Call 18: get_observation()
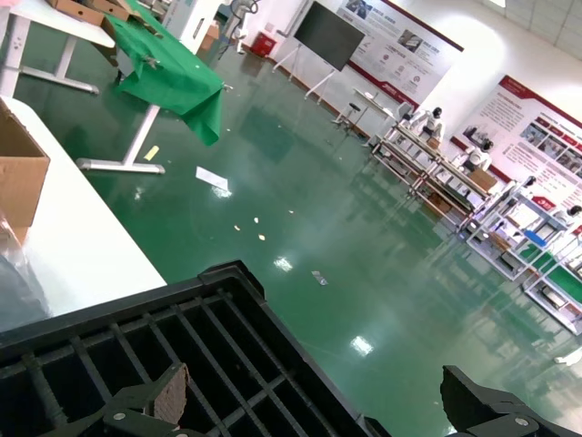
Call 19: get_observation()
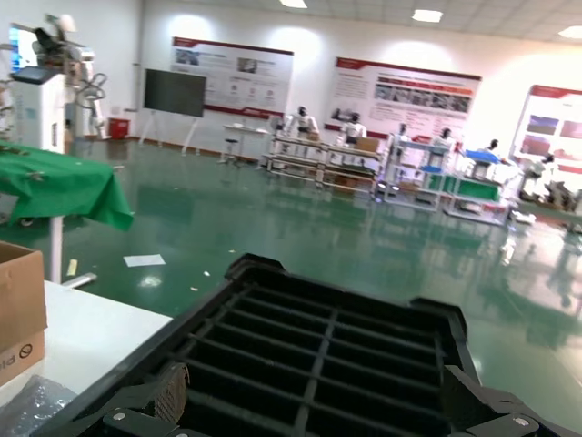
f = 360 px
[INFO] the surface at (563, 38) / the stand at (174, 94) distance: 6.5m.
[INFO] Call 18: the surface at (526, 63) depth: 5.4m.
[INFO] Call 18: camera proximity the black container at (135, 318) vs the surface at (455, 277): The black container at (135, 318).
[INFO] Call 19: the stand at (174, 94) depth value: 6.7m.
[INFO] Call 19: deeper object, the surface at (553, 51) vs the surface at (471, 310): The surface at (553, 51).
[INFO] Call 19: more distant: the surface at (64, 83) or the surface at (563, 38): The surface at (563, 38).
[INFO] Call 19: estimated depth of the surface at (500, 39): 5.6m.
